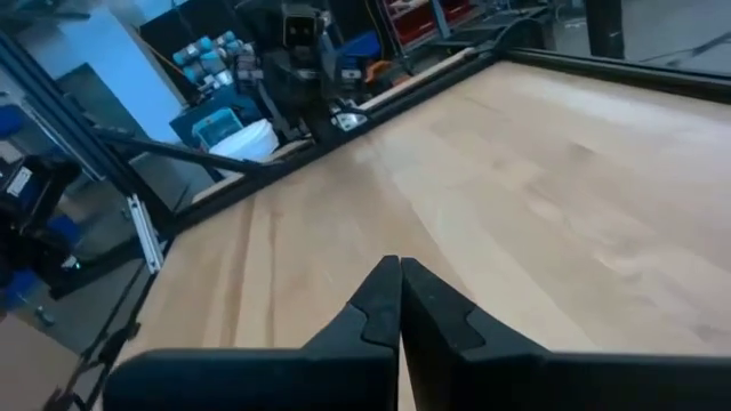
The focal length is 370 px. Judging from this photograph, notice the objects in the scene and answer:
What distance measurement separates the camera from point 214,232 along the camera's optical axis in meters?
0.664

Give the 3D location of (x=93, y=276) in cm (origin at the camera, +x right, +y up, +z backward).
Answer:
(-56.0, -14.1, -75.0)

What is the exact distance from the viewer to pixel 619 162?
34.7 centimetres

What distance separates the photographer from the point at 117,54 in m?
4.372

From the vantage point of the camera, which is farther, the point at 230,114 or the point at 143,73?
the point at 143,73

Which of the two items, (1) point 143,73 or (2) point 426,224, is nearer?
(2) point 426,224

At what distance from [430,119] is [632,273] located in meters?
0.434

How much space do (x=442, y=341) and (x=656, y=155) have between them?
37.2 cm

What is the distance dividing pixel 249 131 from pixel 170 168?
2564 mm

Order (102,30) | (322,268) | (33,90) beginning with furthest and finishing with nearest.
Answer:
(102,30) → (33,90) → (322,268)

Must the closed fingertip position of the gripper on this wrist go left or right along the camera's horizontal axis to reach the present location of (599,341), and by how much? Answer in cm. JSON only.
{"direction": "right", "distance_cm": 13.5}

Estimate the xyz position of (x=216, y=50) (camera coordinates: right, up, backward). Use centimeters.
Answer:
(-105.6, 110.5, -258.7)

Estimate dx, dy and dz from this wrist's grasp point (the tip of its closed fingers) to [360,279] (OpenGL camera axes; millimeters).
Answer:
(-17, -55, -271)

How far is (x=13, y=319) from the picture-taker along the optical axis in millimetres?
2050

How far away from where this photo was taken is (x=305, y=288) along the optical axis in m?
0.409

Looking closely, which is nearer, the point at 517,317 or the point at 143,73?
the point at 517,317

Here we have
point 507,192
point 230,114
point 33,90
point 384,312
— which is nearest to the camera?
point 384,312

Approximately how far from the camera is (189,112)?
270.5 cm

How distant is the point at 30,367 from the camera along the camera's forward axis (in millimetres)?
1954

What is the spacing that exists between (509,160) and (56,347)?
279.5 centimetres

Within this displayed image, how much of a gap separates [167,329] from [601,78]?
0.651 m

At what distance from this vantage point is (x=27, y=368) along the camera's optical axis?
6.354 feet

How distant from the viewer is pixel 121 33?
4.302 metres

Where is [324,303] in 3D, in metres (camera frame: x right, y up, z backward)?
(-0.042, -0.097, -0.375)

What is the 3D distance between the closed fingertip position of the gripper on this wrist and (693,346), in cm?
20.7

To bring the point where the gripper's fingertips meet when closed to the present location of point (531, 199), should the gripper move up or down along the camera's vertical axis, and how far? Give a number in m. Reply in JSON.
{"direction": "up", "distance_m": 0.027}

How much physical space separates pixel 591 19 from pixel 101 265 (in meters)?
2.113
